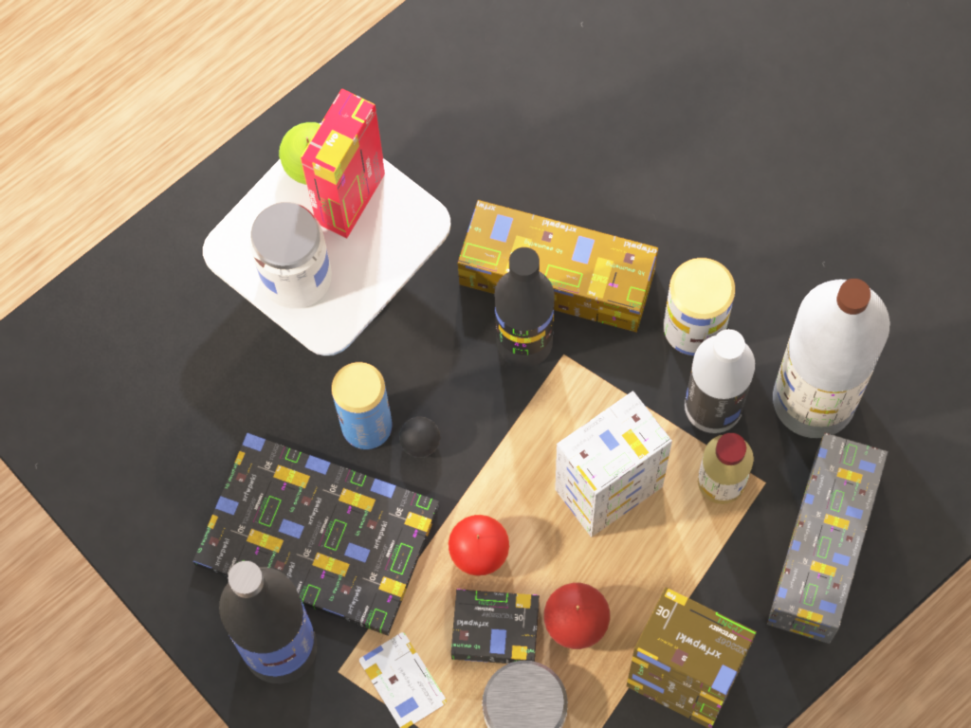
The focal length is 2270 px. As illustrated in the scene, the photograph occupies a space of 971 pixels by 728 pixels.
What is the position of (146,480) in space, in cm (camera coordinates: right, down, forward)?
(-35.4, 12.1, 237.3)

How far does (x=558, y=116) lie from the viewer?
250.0 cm

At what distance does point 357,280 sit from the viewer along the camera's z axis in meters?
2.325

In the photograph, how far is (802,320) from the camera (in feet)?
7.094

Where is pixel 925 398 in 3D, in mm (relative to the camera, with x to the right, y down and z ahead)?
(462, 36, 2387)

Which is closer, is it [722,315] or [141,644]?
[722,315]

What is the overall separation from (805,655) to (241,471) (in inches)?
23.96

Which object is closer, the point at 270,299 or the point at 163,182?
the point at 270,299

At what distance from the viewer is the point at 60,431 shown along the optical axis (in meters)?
2.392

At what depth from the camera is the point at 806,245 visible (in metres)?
2.445

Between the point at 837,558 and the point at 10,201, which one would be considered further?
the point at 10,201

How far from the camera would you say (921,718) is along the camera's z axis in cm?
304.5

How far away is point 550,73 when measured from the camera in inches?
99.10

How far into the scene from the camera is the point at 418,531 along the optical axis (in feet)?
7.647

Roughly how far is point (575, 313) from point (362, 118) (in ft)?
1.167

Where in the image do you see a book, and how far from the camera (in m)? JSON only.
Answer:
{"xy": [320, 531], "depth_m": 2.333}

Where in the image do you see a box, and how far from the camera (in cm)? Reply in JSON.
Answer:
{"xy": [688, 657], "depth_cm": 211.3}

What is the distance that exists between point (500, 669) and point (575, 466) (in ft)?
0.752

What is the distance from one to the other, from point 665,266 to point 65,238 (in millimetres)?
1174
